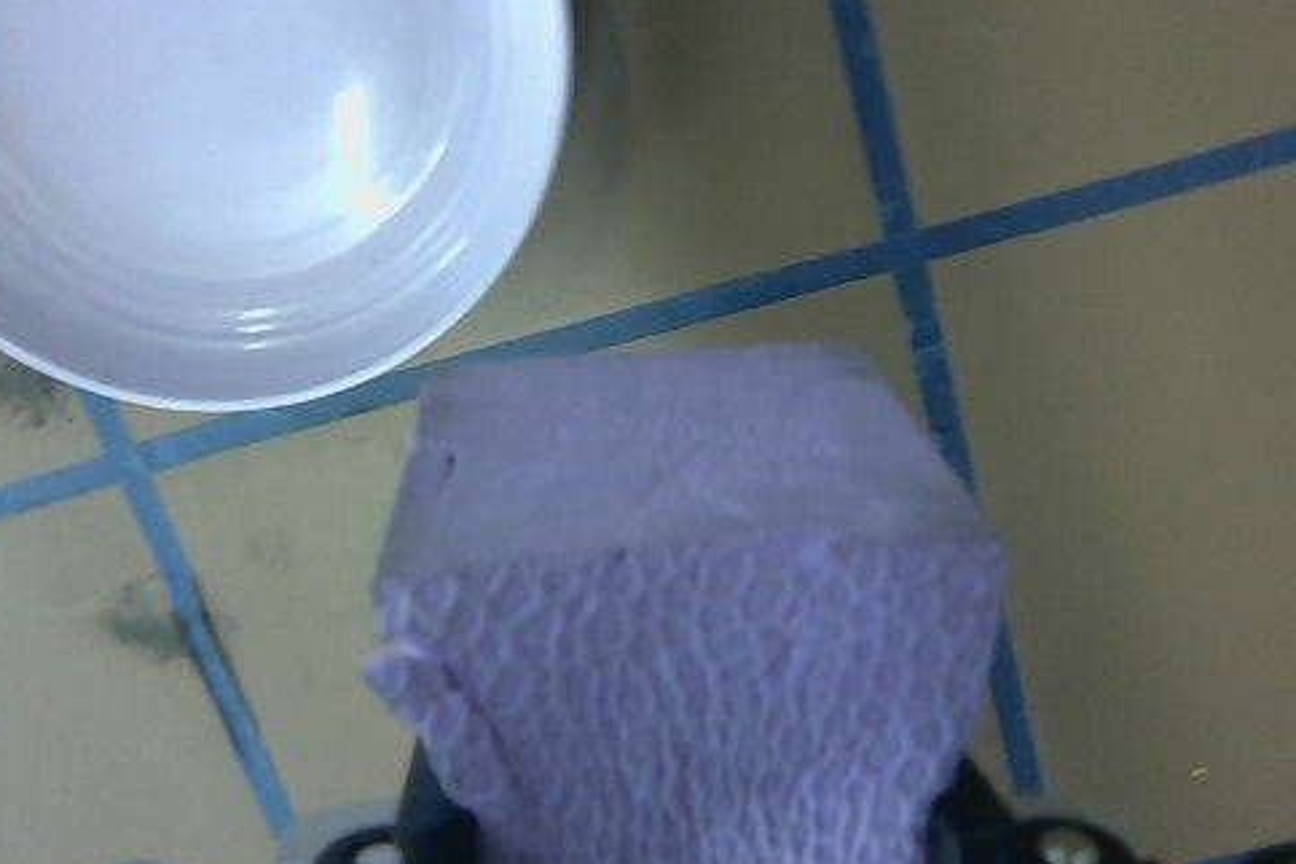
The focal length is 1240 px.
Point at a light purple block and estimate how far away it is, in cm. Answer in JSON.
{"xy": [698, 669], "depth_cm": 13.1}
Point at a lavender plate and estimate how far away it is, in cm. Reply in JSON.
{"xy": [165, 22], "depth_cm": 33.5}
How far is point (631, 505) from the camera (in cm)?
13.7
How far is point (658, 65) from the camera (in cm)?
33.8
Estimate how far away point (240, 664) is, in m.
0.40
